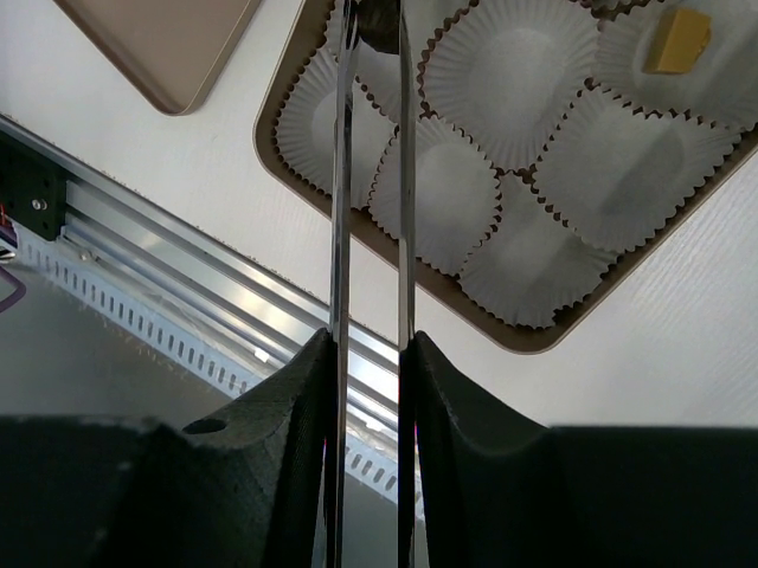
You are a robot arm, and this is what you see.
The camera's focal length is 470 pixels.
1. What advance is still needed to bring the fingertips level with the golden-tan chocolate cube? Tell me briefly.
114 mm along the approach axis.
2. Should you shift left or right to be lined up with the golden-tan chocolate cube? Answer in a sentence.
For the golden-tan chocolate cube, it's right.
